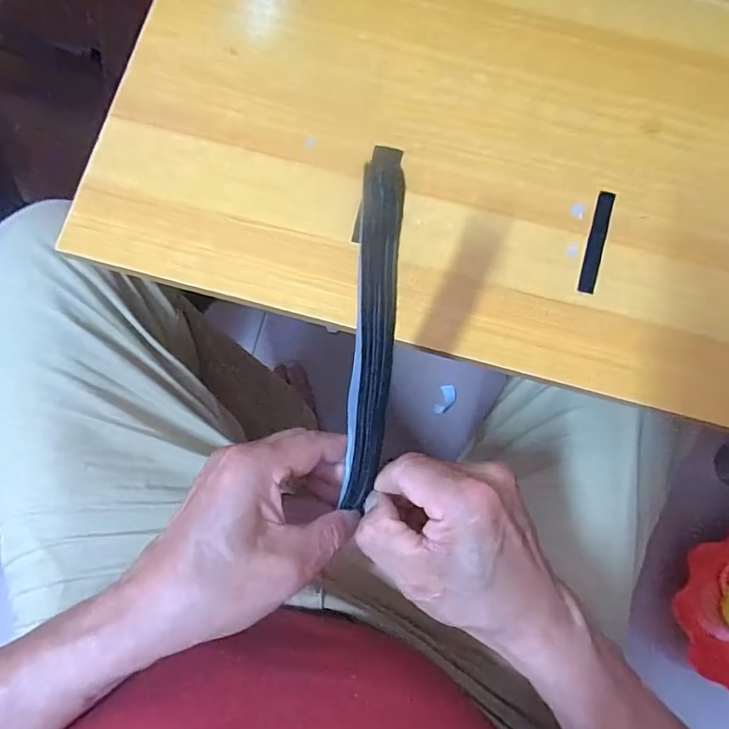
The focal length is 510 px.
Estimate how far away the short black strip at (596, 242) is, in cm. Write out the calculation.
Opposite edges: (607, 191), (584, 293)
Actual size ≈ 6.7 cm
Size in the image = √((607 − 584)² + (293 − 191)²) = 105 px
Depth = focal length × actual size ÷ size in the image = 510 × 6.7 ÷ 105 = 32.5 cm
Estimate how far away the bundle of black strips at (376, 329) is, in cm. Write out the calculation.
Opposite edges: (386, 147), (360, 512)
Actual size ≈ 17.7 cm
Size in the image = √((386 − 360)² + (512 − 147)²) = 366 px
Depth = focal length × actual size ÷ size in the image = 510 × 17.7 ÷ 366 = 24.7 cm
